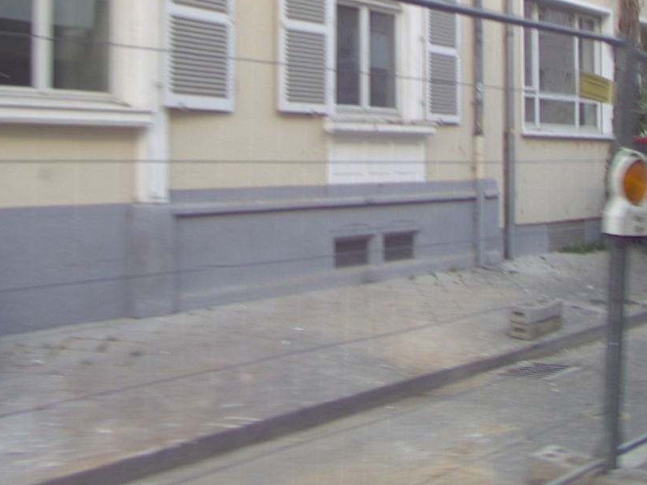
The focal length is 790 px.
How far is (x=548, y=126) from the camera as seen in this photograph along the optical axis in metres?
12.1

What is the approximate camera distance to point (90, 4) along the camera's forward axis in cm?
748

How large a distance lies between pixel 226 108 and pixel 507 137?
5.26 m

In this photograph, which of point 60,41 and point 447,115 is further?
point 447,115

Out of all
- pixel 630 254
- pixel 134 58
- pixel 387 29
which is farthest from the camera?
pixel 630 254

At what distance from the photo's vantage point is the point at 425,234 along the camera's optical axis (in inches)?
391

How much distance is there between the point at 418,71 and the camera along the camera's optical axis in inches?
381

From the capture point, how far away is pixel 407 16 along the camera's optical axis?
9706mm

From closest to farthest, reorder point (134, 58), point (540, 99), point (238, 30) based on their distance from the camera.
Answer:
point (134, 58) < point (238, 30) < point (540, 99)

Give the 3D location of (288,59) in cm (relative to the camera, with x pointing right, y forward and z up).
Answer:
(-37, 813, 185)

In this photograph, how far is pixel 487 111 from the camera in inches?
422

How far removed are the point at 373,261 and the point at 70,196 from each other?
3.91m

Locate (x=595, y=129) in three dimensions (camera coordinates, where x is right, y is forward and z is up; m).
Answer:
(4.63, 13.65, 1.88)

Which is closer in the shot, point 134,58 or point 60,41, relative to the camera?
point 134,58

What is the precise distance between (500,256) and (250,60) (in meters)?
4.80

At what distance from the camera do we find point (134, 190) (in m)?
7.03

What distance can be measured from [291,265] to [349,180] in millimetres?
1230

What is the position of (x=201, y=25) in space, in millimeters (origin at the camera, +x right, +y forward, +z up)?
(-1159, 7276, 1973)

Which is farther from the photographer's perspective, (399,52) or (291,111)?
(399,52)

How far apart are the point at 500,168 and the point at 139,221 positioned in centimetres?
578

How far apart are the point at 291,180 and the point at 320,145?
56 centimetres

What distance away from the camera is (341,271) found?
29.1 ft

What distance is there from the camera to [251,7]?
7777 mm
